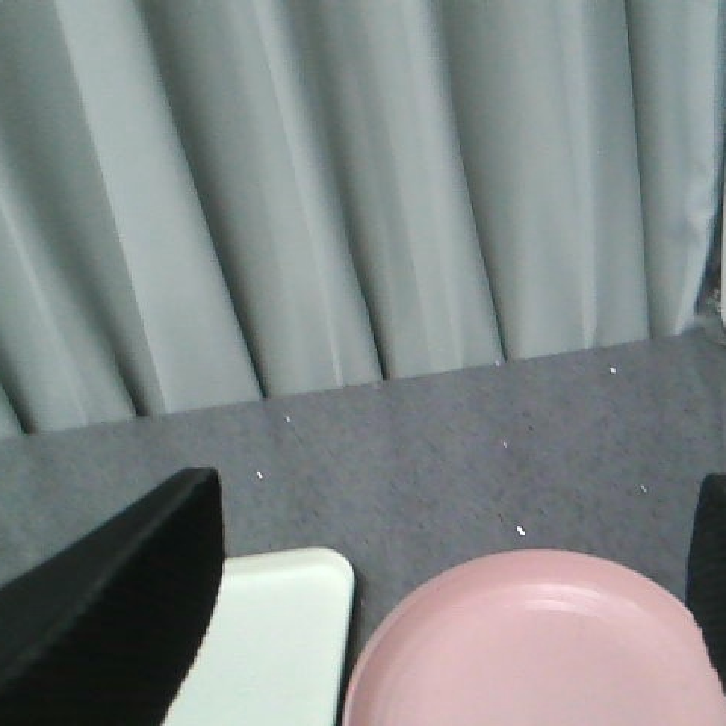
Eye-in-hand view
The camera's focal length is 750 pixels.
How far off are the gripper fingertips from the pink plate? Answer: 36 centimeters
